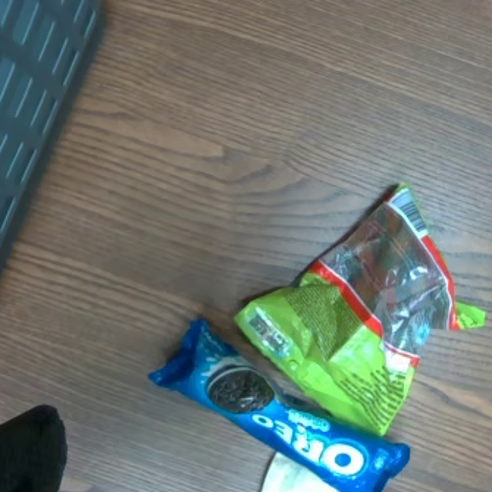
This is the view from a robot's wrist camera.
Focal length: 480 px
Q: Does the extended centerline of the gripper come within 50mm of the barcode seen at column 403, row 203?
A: no
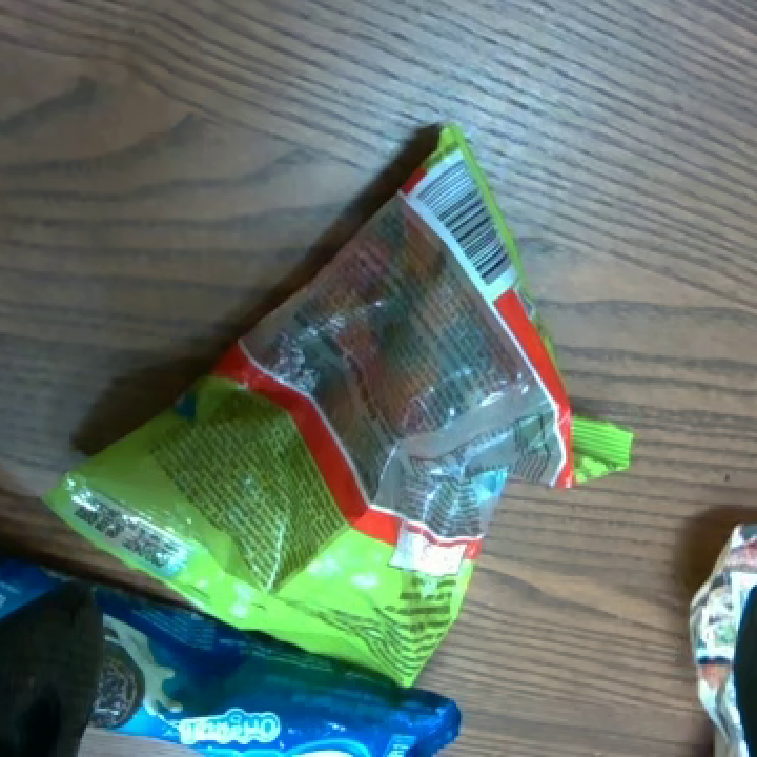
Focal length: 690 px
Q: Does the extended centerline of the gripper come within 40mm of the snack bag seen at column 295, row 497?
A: no
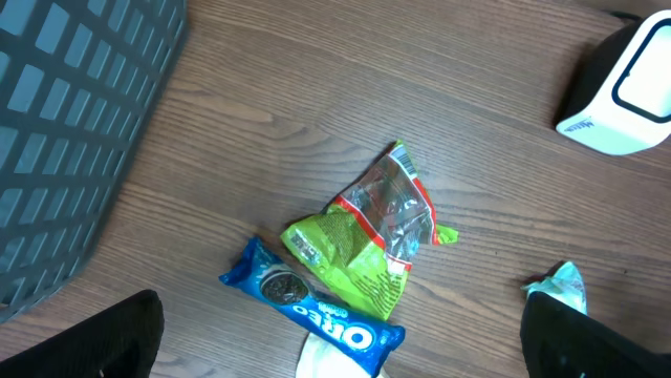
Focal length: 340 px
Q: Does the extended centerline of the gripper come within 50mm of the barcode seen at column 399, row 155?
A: no
